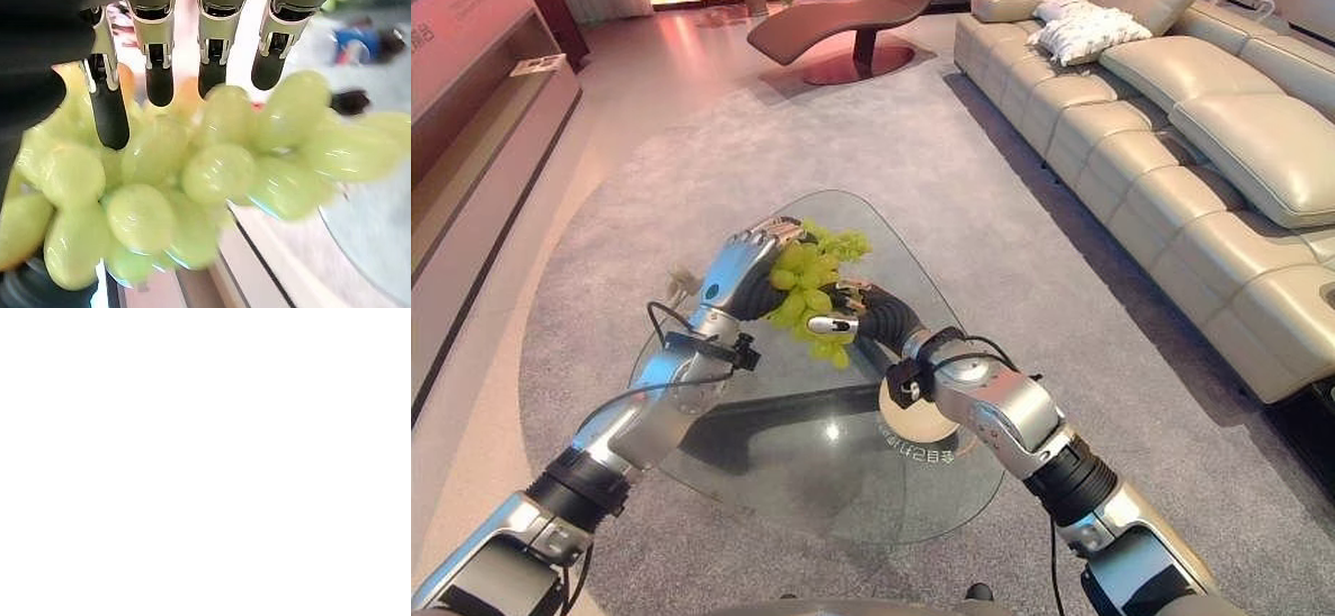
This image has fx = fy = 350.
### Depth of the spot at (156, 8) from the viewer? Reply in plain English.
Estimated at 12.0cm.

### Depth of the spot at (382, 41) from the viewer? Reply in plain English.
Estimated at 58.5cm.

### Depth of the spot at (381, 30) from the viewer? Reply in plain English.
Estimated at 58.5cm.

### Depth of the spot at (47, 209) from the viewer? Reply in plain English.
Estimated at 12.3cm.

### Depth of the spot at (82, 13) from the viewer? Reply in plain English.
Estimated at 6.9cm.

